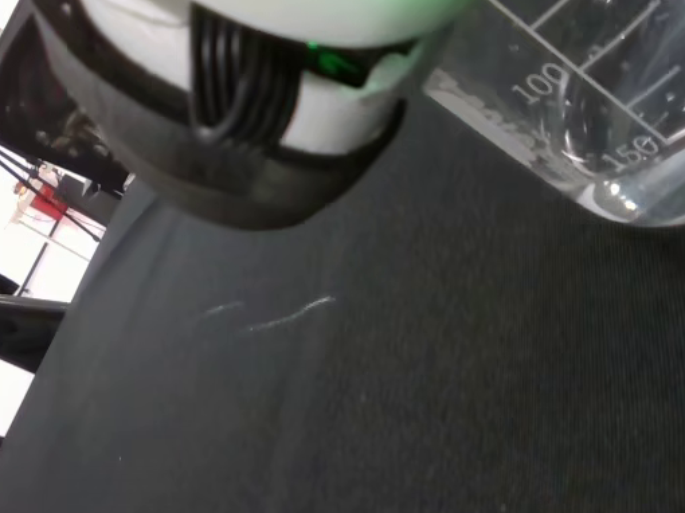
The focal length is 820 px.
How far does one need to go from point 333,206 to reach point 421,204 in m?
0.063

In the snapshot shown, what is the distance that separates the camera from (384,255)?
0.740ft

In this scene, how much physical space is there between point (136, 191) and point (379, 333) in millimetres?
586

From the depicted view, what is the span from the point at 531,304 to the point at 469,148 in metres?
0.069

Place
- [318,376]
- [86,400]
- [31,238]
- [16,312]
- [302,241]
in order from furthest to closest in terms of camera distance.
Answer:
[31,238], [16,312], [86,400], [302,241], [318,376]

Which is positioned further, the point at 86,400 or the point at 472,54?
the point at 86,400

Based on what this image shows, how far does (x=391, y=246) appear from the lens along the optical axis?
0.737 feet

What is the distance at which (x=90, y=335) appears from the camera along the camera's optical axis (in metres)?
0.557

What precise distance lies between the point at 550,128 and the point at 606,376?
4.1 centimetres

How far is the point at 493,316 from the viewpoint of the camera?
0.547ft

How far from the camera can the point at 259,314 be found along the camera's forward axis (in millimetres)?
286

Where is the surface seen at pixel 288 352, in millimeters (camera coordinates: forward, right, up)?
(248, -17, -29)

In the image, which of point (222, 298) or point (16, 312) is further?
point (16, 312)

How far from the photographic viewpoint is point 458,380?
0.165m

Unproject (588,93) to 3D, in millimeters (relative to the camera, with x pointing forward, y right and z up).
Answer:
(119, 35, 23)

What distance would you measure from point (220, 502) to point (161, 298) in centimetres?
21.4

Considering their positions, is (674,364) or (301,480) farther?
(301,480)

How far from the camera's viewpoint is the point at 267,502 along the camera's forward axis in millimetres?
208

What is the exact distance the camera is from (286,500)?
200mm

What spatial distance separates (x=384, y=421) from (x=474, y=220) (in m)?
0.051

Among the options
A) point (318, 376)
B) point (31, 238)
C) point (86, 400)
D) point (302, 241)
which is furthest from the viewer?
point (31, 238)

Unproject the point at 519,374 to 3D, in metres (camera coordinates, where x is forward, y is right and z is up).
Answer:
(0.151, 0.032, -0.022)

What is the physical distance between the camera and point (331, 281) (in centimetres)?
24.8
